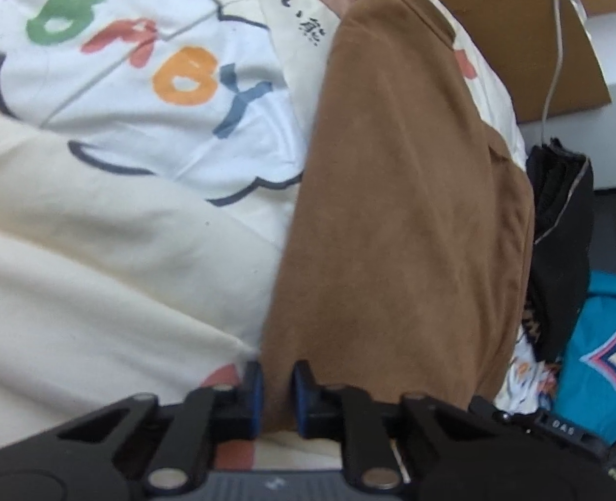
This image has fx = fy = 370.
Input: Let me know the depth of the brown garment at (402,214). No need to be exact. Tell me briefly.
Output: The range from the camera to the brown garment at (402,214) is 9 inches.
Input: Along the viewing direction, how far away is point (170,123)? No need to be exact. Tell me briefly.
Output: The distance from the camera to point (170,123) is 6 inches.
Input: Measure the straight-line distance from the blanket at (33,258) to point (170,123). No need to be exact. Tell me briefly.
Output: The real-world distance between the blanket at (33,258) and point (170,123) is approximately 3 inches.
